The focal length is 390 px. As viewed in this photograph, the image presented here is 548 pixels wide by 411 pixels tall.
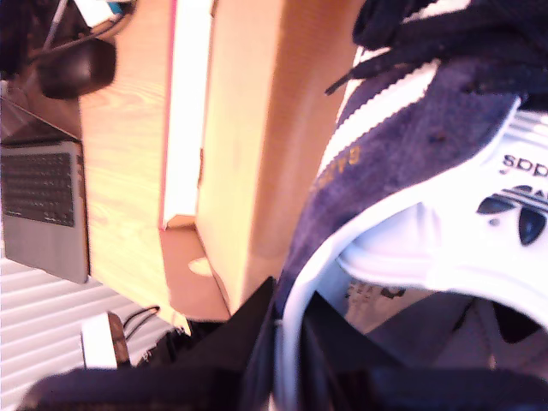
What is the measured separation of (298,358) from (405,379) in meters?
0.050

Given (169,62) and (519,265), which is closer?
(519,265)

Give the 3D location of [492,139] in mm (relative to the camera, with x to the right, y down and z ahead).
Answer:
(41, -13, 75)

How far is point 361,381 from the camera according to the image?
0.060m

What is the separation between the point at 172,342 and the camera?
344 mm

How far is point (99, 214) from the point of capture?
0.615m

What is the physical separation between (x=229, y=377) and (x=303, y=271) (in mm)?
32

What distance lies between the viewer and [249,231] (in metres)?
0.278

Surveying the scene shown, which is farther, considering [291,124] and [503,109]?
[291,124]

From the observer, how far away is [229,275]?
0.311m

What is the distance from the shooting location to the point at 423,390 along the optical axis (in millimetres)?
54

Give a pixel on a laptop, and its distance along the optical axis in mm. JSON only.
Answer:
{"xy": [44, 214], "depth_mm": 724}

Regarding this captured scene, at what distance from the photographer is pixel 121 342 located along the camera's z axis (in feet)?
1.024

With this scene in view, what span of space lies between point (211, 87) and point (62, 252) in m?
0.462

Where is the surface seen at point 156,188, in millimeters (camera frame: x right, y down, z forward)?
(-164, -22, 520)

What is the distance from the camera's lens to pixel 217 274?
34.2 cm

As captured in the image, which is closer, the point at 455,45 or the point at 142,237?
the point at 455,45

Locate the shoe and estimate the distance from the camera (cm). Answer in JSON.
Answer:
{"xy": [428, 145], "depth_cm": 8.0}

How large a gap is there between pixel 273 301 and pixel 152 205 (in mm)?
454
